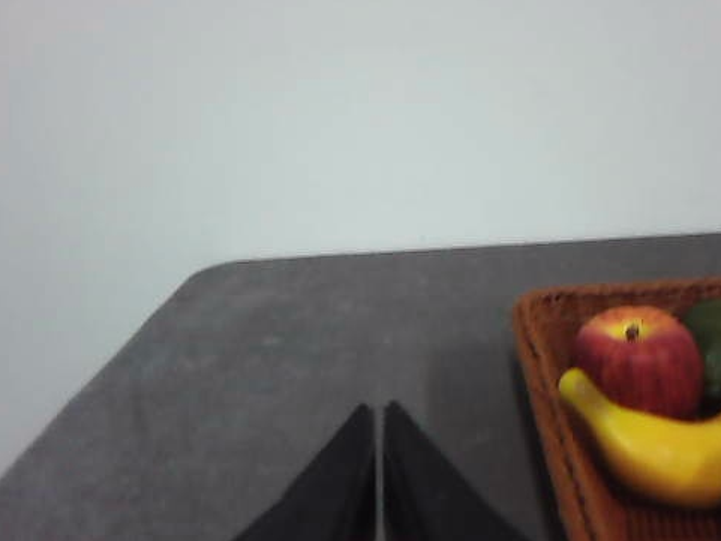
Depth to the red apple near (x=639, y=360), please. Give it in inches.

Depth: 13.7 inches.

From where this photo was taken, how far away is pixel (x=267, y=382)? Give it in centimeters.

Looks like 51.1 centimeters.

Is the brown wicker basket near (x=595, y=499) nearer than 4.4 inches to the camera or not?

No

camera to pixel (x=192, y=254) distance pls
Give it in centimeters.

About 77.5 centimeters from the camera.

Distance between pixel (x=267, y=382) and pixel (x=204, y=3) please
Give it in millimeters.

It's about 397 millimeters.

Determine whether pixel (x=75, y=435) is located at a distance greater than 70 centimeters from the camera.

No

